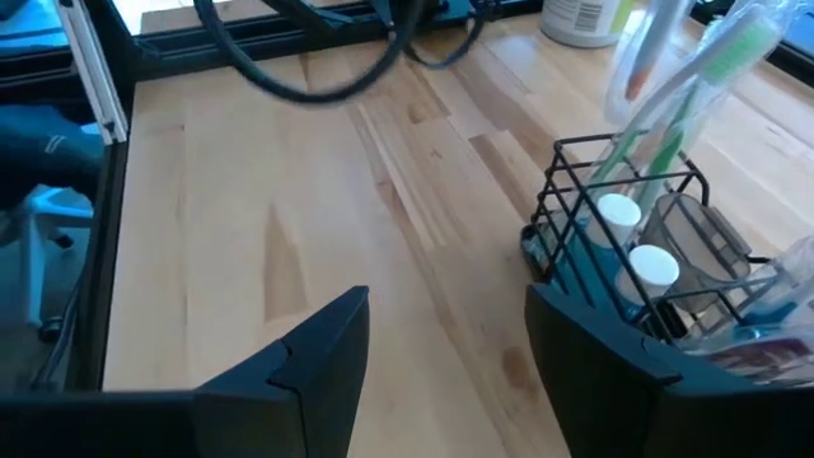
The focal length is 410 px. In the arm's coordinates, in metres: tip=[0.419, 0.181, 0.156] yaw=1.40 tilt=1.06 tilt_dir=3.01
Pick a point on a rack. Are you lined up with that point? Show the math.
Rack: at (543, 241)
Where the gripper would land, going straight down: (451, 443)
Offset right in the image ~ 0.071 m
Offset up in the image ~ 0.121 m
Image right, in the arm's axes = (cos(yaw), sin(yaw)) = (cos(1.40), sin(1.40)) = (0.170, 0.985)
Image up, in the arm's axes = (-sin(yaw), cos(yaw)) = (-0.985, 0.170)
Move = offset right * image right + offset up * image up = 0.071 * (0.170, 0.985) + 0.121 * (-0.985, 0.170) = (-0.107, 0.091) m
Target = tip + move = (0.419, 0.181) + (-0.107, 0.091) = (0.312, 0.272) m
Length of the move = sqrt((-0.107)**2 + 0.091**2) = 0.140 m
Lined up (within 0.02 m)? 0.140 >= 0.02, so no
